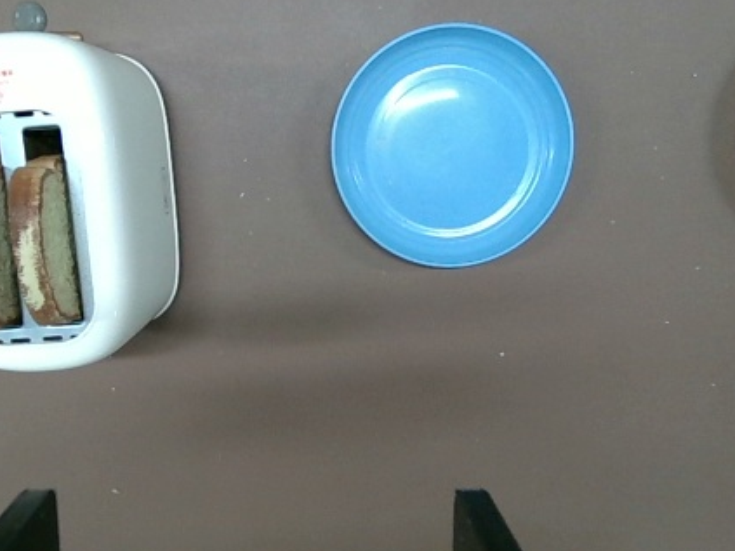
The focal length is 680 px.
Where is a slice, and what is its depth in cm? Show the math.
Location: (39, 205)
Endpoints: (33, 161), (53, 324)
Size in pixels = √((53 - 33)² + (324 - 161)²) = 164 px
Actual size ≈ 10.0 cm
Depth = focal length × actual size / size in pixels = 680 × 10.0 / 164 = 41.5 cm
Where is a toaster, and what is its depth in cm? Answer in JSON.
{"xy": [14, 101], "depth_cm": 41.4}
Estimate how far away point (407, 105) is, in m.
0.558
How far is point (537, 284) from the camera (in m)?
0.587
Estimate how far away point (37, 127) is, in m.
0.422
